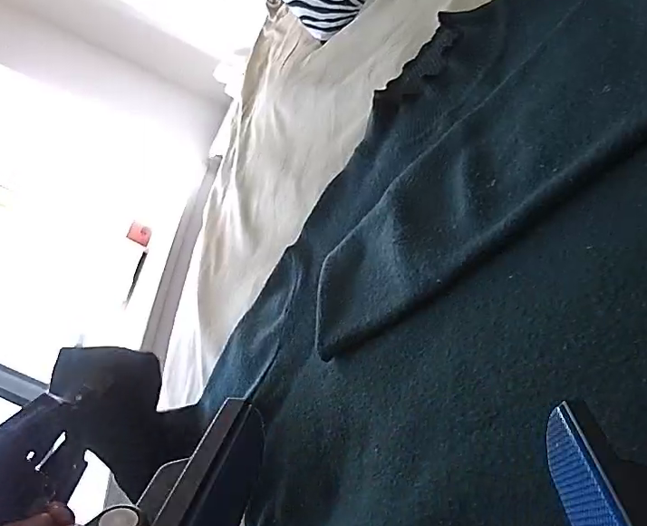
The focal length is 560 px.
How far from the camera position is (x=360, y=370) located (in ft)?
1.13

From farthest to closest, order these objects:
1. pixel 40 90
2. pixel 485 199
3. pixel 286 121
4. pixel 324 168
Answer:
pixel 40 90
pixel 286 121
pixel 324 168
pixel 485 199

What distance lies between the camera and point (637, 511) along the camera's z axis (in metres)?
0.07

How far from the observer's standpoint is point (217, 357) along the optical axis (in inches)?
24.52

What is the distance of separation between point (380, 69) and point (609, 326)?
40.7cm

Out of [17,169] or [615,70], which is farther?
[17,169]

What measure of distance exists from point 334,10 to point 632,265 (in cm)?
77.3

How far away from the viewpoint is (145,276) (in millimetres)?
2267

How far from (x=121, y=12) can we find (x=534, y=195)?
2342 millimetres

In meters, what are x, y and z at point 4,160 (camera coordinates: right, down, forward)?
(-1.542, -0.485, 2.353)

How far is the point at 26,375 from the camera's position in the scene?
2.38 m

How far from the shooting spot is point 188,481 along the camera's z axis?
0.09 m

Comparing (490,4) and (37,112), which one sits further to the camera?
(37,112)

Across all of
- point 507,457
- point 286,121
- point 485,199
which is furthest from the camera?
point 286,121

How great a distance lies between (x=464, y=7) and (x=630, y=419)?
0.39 m

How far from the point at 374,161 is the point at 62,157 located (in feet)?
7.48

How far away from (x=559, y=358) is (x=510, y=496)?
0.06 m

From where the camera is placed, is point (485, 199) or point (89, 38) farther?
point (89, 38)

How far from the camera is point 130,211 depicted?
256.3cm

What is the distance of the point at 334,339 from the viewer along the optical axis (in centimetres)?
37.3

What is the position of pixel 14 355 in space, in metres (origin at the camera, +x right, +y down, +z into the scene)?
(-1.506, 0.427, 2.391)

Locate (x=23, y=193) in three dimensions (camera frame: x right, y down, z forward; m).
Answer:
(-1.519, -0.344, 2.519)

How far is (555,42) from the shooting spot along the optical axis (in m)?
0.29
